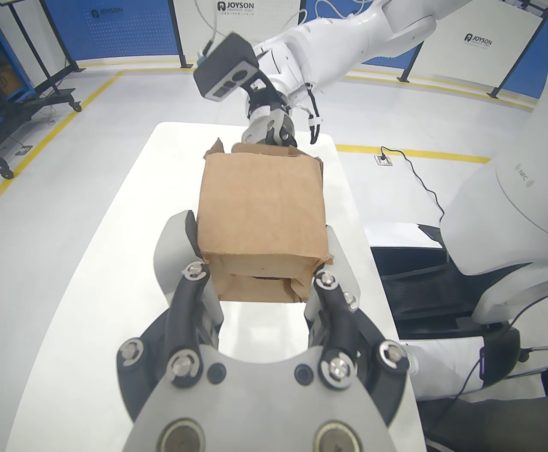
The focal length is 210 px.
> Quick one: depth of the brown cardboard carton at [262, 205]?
11.0cm, roughly.
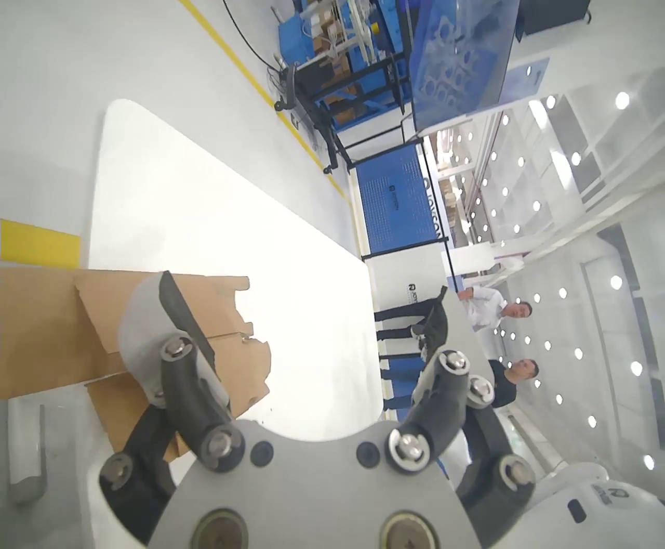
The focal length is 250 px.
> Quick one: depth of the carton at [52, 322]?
15.2cm, roughly.
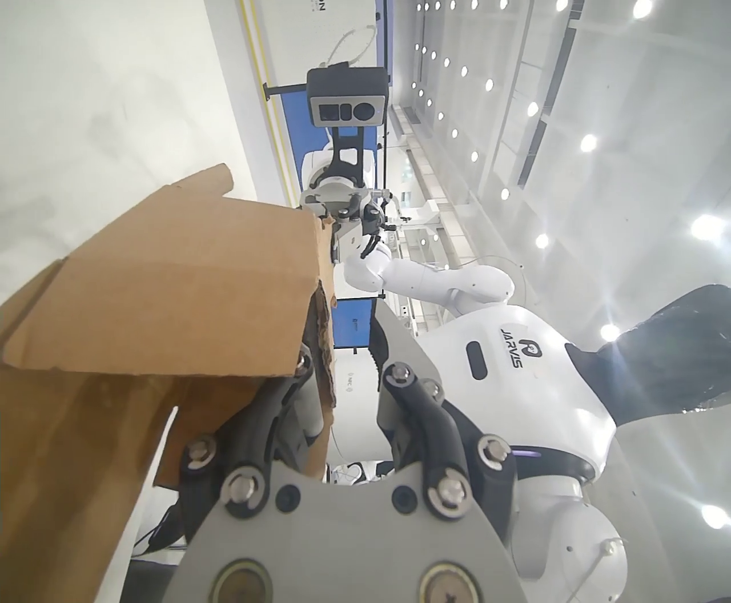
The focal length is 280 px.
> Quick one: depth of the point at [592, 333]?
398.2cm, roughly.
